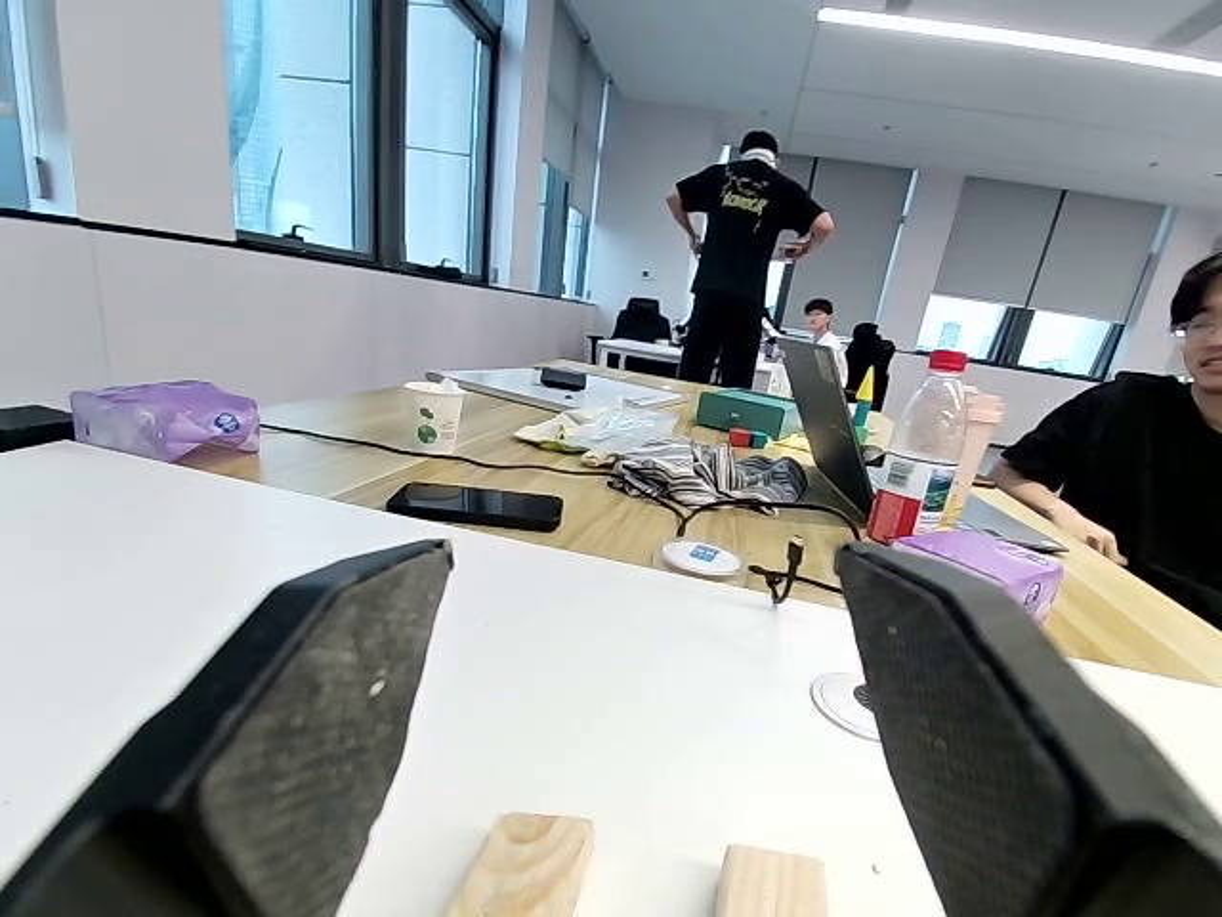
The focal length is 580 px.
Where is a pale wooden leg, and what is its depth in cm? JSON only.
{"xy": [766, 883], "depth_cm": 20.3}
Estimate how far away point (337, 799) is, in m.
0.06
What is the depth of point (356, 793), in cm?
6.8
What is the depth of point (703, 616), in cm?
38.8
